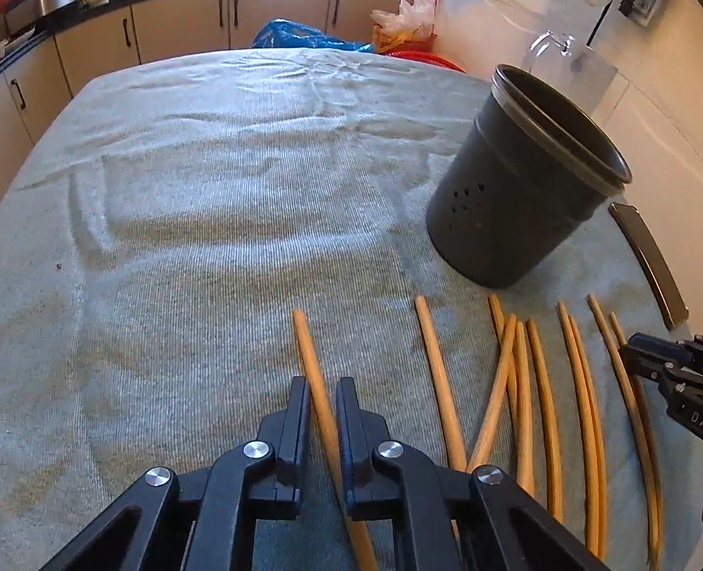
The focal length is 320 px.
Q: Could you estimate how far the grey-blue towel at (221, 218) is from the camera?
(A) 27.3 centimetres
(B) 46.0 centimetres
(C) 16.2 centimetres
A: (C) 16.2 centimetres
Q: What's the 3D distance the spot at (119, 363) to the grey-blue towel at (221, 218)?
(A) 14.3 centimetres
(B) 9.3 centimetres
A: (B) 9.3 centimetres
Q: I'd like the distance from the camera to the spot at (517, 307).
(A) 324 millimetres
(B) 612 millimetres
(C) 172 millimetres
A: (C) 172 millimetres
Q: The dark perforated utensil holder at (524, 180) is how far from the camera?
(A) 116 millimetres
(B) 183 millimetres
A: (A) 116 millimetres
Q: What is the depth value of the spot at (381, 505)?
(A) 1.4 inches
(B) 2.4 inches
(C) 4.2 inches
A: (B) 2.4 inches
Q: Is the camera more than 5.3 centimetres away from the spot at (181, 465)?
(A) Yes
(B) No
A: (A) Yes
